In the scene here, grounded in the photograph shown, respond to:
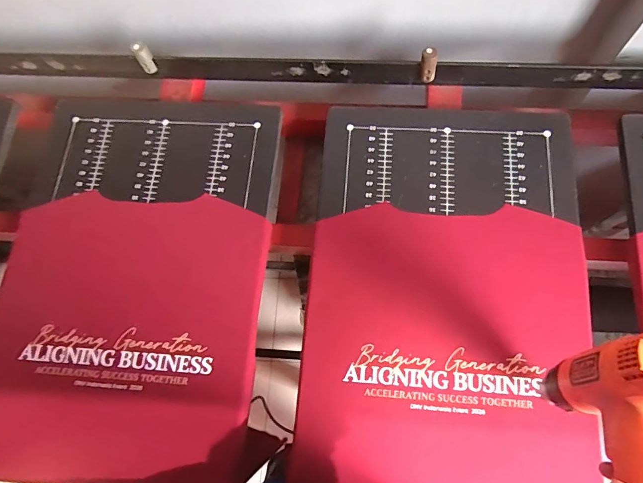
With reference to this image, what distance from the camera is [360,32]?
0.79 metres

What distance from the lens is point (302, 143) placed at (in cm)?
82.1

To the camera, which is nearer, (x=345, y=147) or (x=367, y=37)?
(x=345, y=147)

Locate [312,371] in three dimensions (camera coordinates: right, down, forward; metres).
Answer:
(-0.011, 0.183, 0.541)

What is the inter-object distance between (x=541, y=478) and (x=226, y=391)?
43.1cm

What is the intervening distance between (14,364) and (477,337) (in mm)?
683

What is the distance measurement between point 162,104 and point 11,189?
0.33 metres

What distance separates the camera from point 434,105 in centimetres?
68.3

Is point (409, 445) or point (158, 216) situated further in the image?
point (158, 216)

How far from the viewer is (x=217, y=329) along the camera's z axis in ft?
1.93

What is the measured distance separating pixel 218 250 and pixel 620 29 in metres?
0.81

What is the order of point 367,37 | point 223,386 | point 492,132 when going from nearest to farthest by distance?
1. point 223,386
2. point 492,132
3. point 367,37

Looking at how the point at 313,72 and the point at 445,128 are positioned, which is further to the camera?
the point at 313,72

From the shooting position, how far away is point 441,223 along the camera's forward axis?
1.924ft

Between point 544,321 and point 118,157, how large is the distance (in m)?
0.73

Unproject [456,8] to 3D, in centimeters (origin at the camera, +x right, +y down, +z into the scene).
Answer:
(25.6, -43.7, 72.8)

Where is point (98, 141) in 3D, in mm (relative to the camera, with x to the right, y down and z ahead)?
(-382, -171, 725)

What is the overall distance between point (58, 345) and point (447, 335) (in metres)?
0.58

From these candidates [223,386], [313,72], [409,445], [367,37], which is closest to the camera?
[409,445]

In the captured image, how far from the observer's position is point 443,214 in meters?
0.59

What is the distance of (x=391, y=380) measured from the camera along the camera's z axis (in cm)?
52.4

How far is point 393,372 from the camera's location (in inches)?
20.73

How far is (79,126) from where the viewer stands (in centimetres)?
72.6
